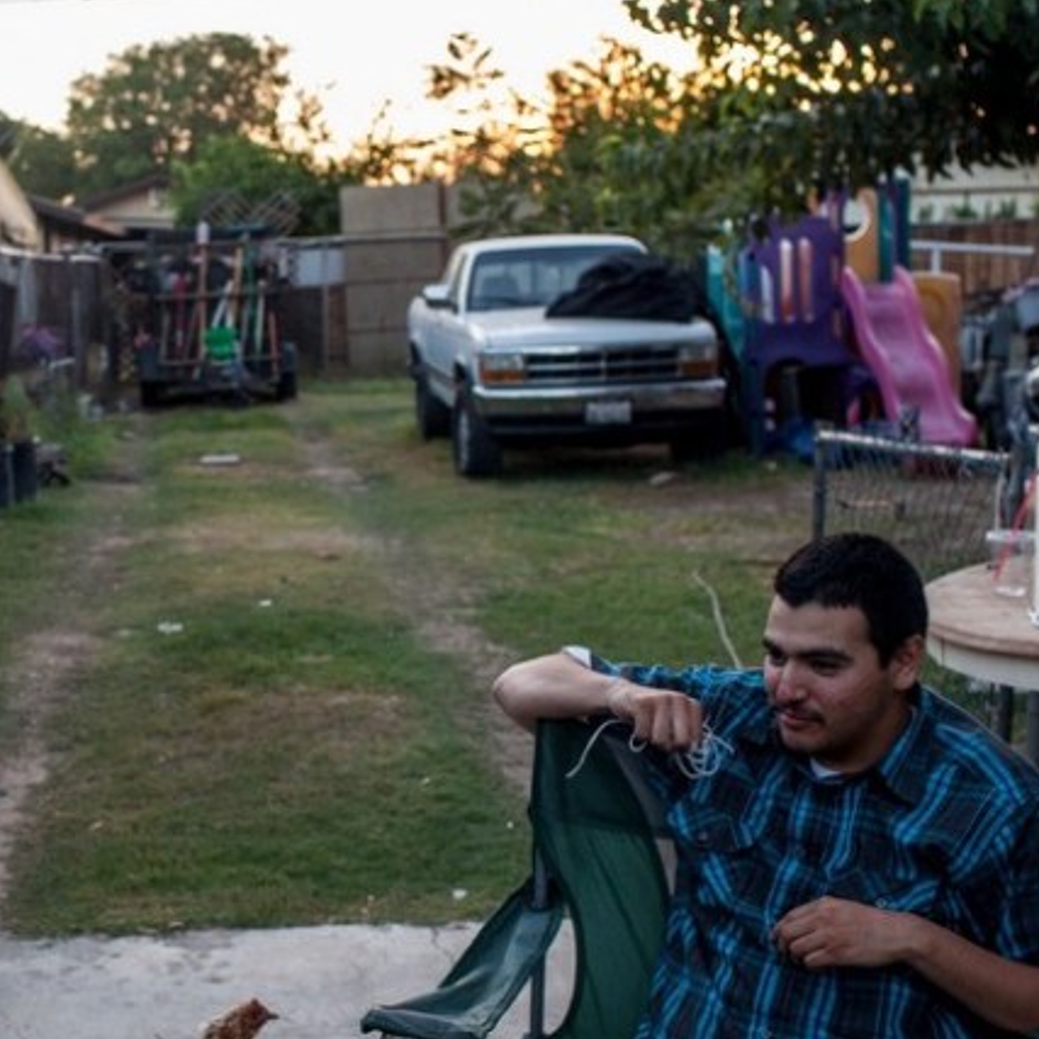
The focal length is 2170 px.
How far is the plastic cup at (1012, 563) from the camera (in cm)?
528.1
